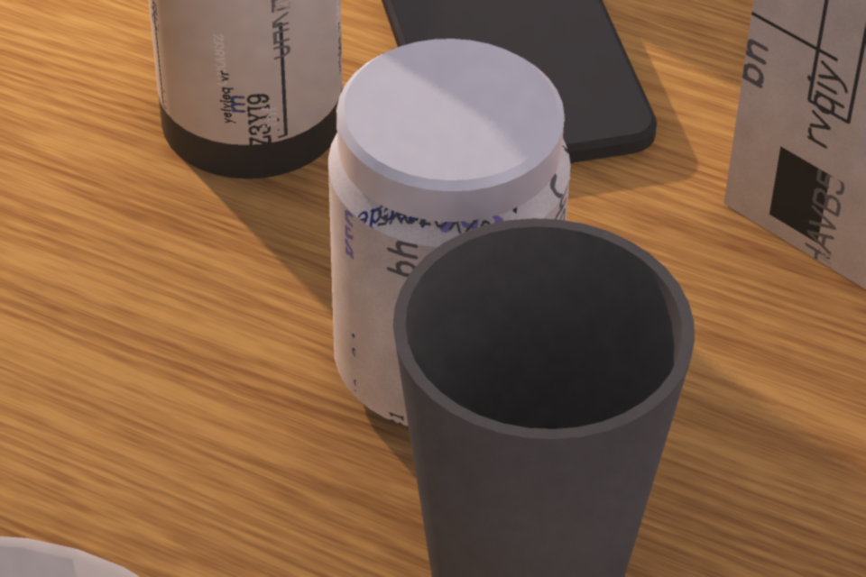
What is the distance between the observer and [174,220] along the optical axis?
71.0cm

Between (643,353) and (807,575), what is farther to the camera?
(807,575)

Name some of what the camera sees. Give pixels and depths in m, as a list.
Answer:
- cup [545,365]: 0.590 m

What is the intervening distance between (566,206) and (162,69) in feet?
0.533

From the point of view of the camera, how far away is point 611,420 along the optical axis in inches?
20.33

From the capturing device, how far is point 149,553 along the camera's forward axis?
61.8 centimetres

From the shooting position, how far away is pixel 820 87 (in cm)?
65.7

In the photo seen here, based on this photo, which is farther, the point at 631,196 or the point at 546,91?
the point at 631,196

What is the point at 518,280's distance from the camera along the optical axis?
0.571 metres

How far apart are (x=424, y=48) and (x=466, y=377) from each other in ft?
0.310

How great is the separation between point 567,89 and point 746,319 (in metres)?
0.110

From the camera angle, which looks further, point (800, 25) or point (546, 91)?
point (800, 25)

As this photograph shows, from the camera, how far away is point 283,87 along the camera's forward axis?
69.9 centimetres

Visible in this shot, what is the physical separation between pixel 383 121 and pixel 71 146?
0.176 m

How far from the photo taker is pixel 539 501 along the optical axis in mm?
533

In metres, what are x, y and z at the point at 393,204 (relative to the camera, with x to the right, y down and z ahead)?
(-0.010, -0.022, 0.586)

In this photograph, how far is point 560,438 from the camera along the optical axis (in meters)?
0.512

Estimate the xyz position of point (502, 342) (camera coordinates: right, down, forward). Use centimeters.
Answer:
(1.8, 1.4, 58.4)
